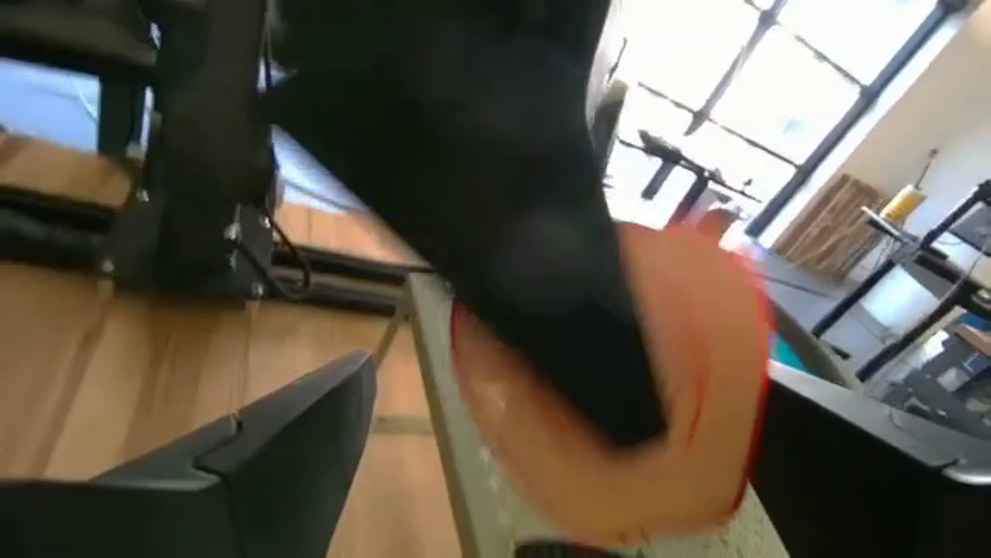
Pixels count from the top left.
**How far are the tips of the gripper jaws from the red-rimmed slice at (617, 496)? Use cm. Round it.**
Around 3 cm, I'd say.

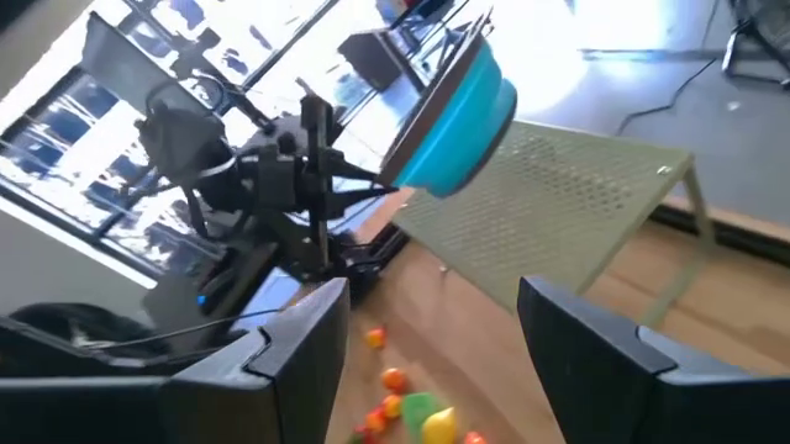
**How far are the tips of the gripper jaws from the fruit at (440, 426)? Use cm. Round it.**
Around 45 cm, I'd say.

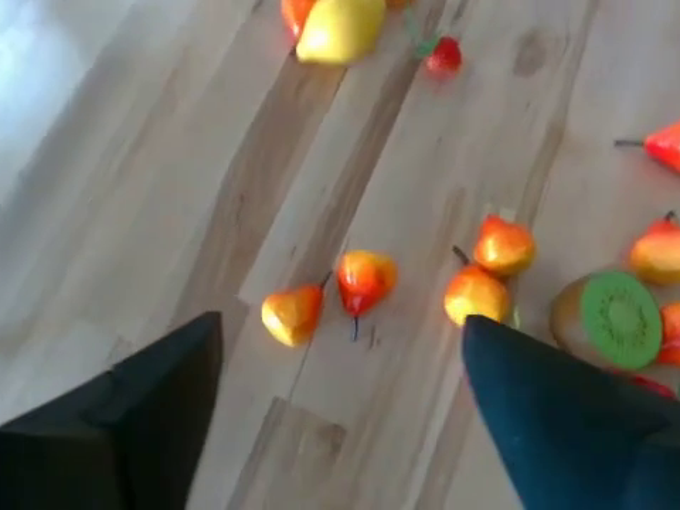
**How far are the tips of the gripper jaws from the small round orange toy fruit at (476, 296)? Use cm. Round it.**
Around 14 cm, I'd say.

